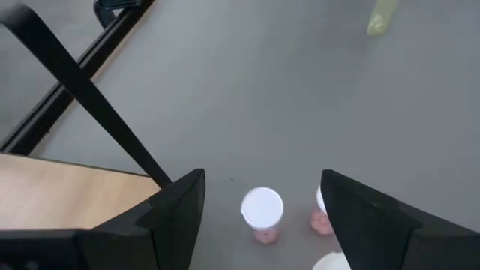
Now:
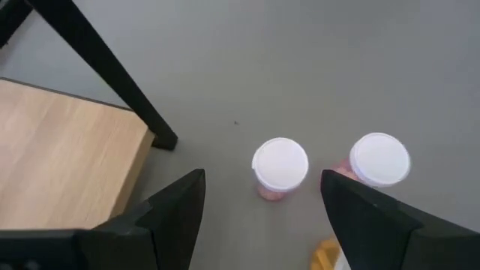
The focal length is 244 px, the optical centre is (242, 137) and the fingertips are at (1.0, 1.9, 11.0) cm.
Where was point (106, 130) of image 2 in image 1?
[130, 194]
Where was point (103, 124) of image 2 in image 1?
[127, 189]
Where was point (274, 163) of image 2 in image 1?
[257, 207]
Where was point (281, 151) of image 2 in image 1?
[262, 197]
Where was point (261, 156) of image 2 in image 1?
[246, 202]
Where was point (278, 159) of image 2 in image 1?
[260, 204]
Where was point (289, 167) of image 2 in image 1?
[269, 209]
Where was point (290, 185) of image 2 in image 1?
[272, 223]
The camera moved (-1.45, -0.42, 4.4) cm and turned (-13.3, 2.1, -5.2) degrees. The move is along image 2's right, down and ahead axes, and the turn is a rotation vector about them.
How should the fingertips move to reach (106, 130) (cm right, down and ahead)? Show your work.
In image 1: (130, 194)
Lens distortion: small
With the camera's turn undone = (130, 194) rotated by (13.3, -2.1, 5.2) degrees = (119, 126)
Disparity in x = 119 - 106 = 13 px
Pixels from centre = 119 - 242 = -123 px
Depth = (focal length * move right - pixels from centre * move ahead) / disparity = (244 * (-1.45) - (-123) * 4.4) / 13 = (-353.8 - (-541.2)) / 13 = 187.4 / 13 = 14.4 cm
Right of the camera = (x - centre x) * depth / focal length = (106 - 242) * 14.4 / 244 = -8.0 cm
Down from the camera = (y - centre y) * depth / focal length = (130 - 137) * 14.4 / 244 = -0.4 cm
Offset = (right, down, depth) - fingertips = (-8.0, -0.4, 14.4) - (1.0, 1.9, 11.0) = (-9.0, -2.3, 3.4) cm
If I closed now, would that point be between the fingertips? no
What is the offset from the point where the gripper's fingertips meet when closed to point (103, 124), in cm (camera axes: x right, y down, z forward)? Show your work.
In image 1: (127, 189)
Lens distortion: small
With the camera's turn undone = (127, 189) rotated by (13.3, -2.1, 5.2) degrees = (116, 121)
Disparity in x = 116 - 103 = 13 px
Pixels from centre = 116 - 242 = -126 px
Depth = (focal length * move right - pixels from centre * move ahead) / disparity = (244 * (-1.45) - (-126) * 4.4) / 13 = (-353.8 - (-554.4)) / 13 = 200.6 / 13 = 15.4 cm
Right of the camera = (x - centre x) * depth / focal length = (103 - 242) * 15.4 / 244 = -8.8 cm
Down from the camera = (y - centre y) * depth / focal length = (124 - 137) * 15.4 / 244 = -0.8 cm
Offset = (right, down, depth) - fingertips = (-8.8, -0.8, 15.4) - (1.0, 1.9, 11.0) = (-9.8, -2.7, 4.4) cm
If I closed now, would that point be between the fingertips? no
